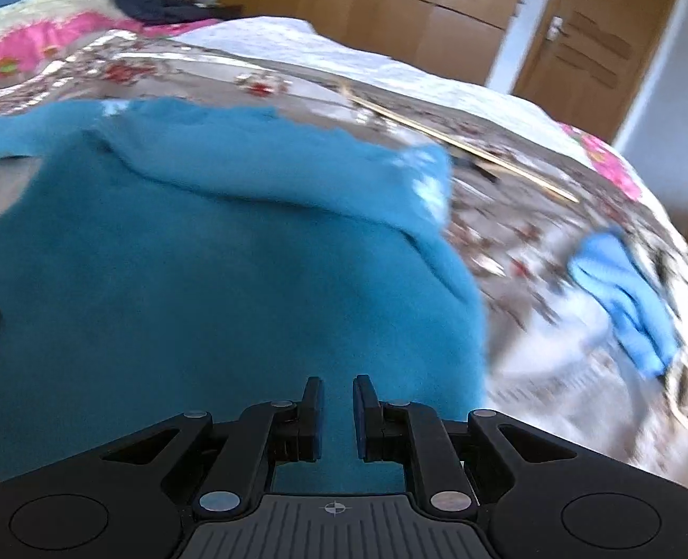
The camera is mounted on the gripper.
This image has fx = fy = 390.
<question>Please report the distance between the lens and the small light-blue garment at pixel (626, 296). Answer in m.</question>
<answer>0.314 m</answer>
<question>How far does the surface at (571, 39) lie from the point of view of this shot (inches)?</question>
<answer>72.3 in</answer>
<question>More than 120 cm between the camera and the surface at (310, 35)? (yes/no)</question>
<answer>no</answer>
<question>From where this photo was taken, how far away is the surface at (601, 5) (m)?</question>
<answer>1.602 m</answer>
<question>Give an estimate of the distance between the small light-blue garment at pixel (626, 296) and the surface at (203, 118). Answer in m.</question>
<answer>0.499 m</answer>
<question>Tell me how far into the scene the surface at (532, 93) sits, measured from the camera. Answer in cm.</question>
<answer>216.2 cm</answer>
